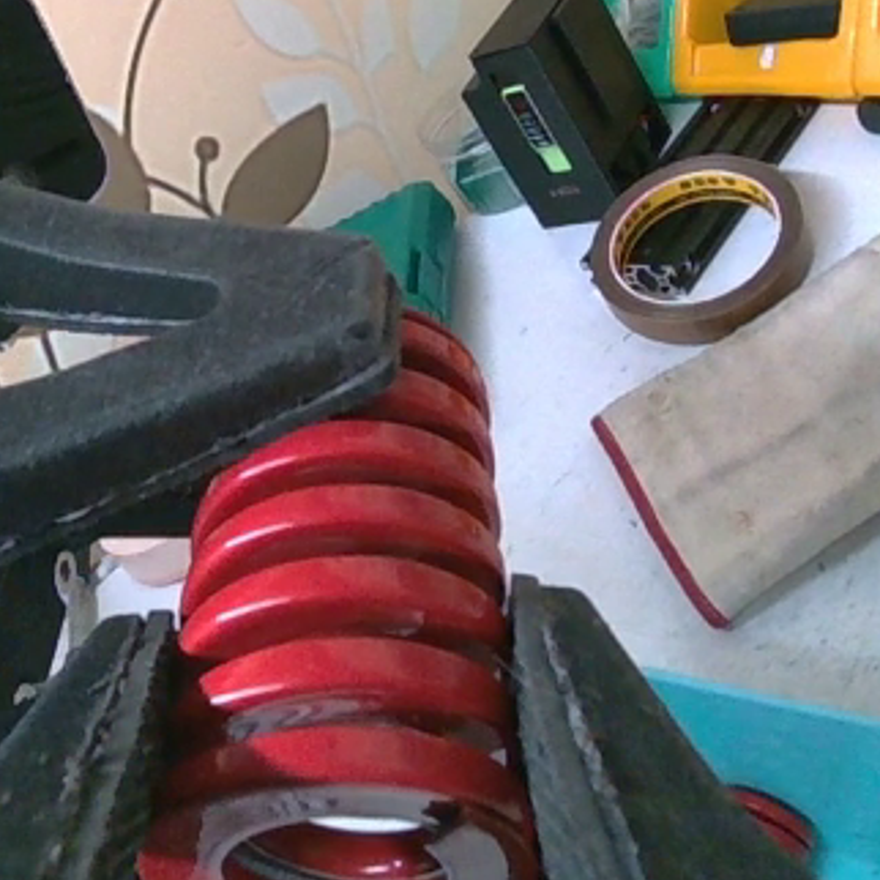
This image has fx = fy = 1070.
How far is the large red spring at [340, 802] from the end of the gripper fingers in cm? Number only. -> 1.9
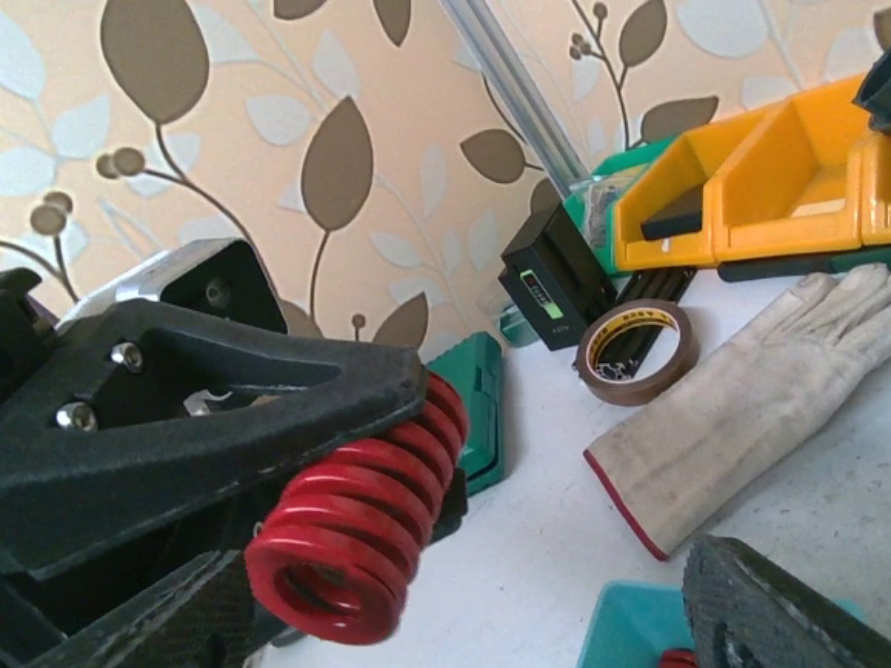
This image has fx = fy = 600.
How far is the spring at [334, 554] from the end of the gripper fingers in cm? Number only. -> 2.0
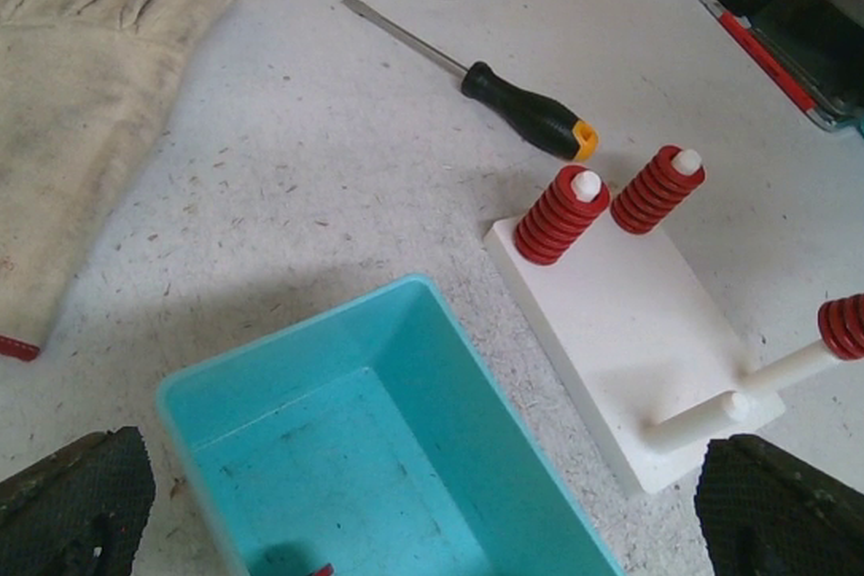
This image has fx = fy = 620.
How far is the black-handled screwdriver at [538, 118] from the end of the gripper fingers in cm? Number only. -> 33.5
